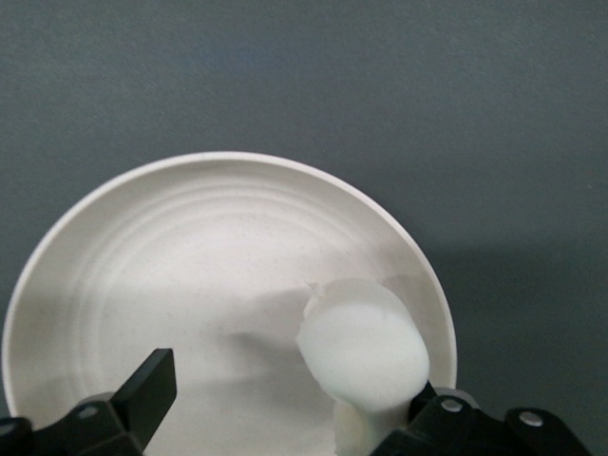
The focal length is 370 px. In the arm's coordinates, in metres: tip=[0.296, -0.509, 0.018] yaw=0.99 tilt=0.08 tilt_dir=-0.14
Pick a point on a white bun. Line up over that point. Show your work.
White bun: pixel (366, 347)
Spot straight below the gripper: (285, 346)
Gap right in the picture ≈ 0.029 m
Gap up in the picture ≈ 0.032 m
Picture right, in the arm's axes = (cos(yaw), sin(yaw)) = (cos(0.99), sin(0.99)) = (0.549, 0.836)
Picture up, in the arm's axes = (-sin(yaw), cos(yaw)) = (-0.836, 0.549)
Move = gap right × picture right + gap up × picture up = 0.029 × (0.549, 0.836) + 0.032 × (-0.836, 0.549) = (-0.011, 0.042) m
New position = tip + move = (0.296, -0.509) + (-0.011, 0.042) = (0.285, -0.467) m
Length of the move = √((-0.011)² + 0.042²) = 0.043 m
Lined up before moving (within 0.02 m)? 0.043 ≥ 0.02, so no
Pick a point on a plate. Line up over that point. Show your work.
Plate: pixel (189, 266)
Spot straight below the gripper: (285, 346)
Gap right in the picture ≈ -0.045 m
Gap up in the picture ≈ 0.043 m
Picture right, in the arm's axes = (cos(yaw), sin(yaw)) = (cos(0.99), sin(0.99)) = (0.549, 0.836)
Picture up, in the arm's axes = (-sin(yaw), cos(yaw)) = (-0.836, 0.549)
Move = gap right × picture right + gap up × picture up = -0.045 × (0.549, 0.836) + 0.043 × (-0.836, 0.549) = (-0.061, -0.014) m
New position = tip + move = (0.296, -0.509) + (-0.061, -0.014) = (0.235, -0.523) m
Length of the move = √((-0.061)² + (-0.014)²) = 0.063 m
Lined up before moving (within 0.02 m)? 0.063 ≥ 0.02, so no
